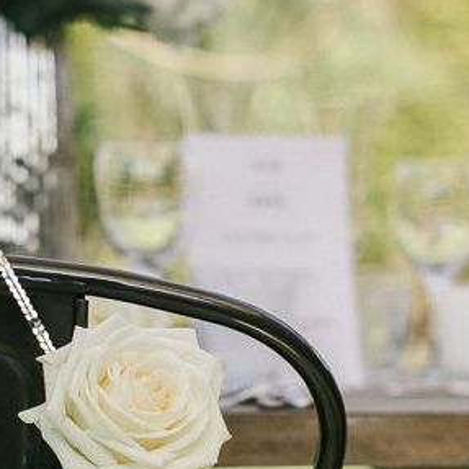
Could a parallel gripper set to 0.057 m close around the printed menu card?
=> No.
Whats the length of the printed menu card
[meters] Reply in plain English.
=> The overall length of the printed menu card works out to 0.21 m.
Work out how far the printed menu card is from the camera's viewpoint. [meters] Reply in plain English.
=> From the look of it, the printed menu card is 1.80 m from the camera.
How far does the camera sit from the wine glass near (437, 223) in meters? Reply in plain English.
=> From the lens, the wine glass near (437, 223) is about 1.87 m away.
